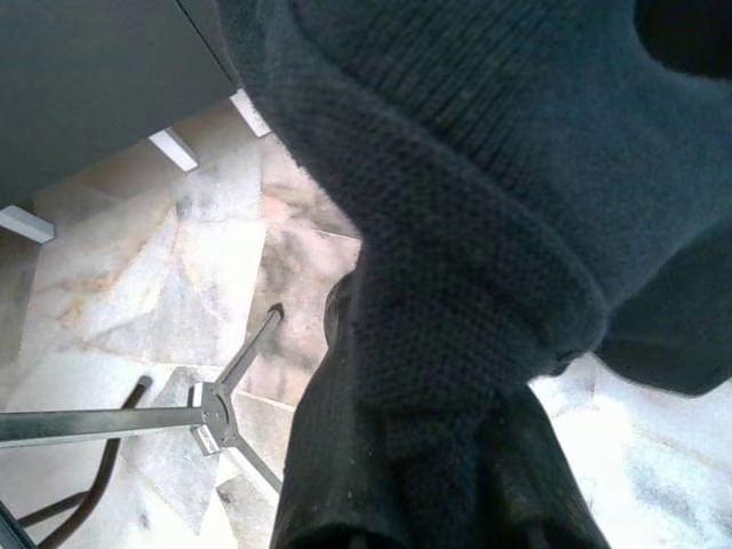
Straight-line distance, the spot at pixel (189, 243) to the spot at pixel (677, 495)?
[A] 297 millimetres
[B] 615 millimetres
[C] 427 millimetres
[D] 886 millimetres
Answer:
D
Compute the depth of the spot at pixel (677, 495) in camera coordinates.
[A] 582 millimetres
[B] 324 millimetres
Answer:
A
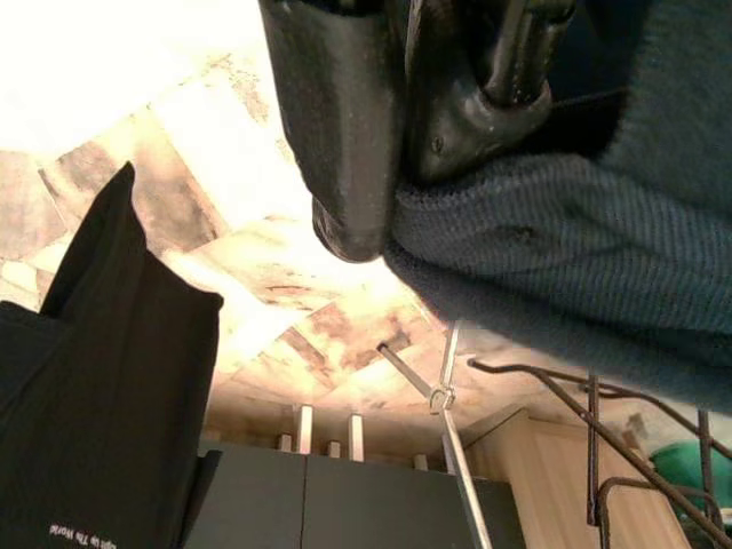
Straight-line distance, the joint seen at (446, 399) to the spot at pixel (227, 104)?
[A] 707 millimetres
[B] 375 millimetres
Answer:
A
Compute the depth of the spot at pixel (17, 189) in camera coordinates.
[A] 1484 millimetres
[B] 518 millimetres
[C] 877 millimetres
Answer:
C
